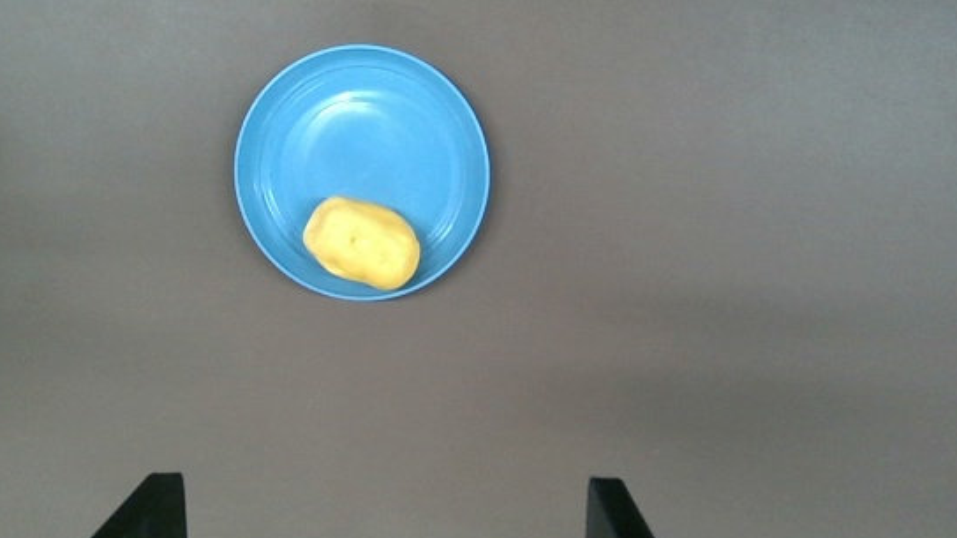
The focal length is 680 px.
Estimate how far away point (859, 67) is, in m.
0.53
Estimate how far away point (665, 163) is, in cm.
54.6
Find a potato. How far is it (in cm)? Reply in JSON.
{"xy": [360, 242], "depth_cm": 50.7}
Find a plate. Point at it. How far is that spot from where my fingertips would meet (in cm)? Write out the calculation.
Where the fingertips would meet: pixel (392, 491), depth ≈ 16.4 cm
Plate: pixel (372, 126), depth ≈ 54.3 cm
Ahead = object depth - fingertip depth = 54.3 - 16.4 = 37.9 cm
Right of the fingertips ≈ -4.1 cm
Down from the fingertips ≈ -15.2 cm
Total distance = √(ahead² + right² + down²) = √(37.9² + (-4.1)² + (-15.2)²) = 41.0 cm
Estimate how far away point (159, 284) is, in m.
0.57
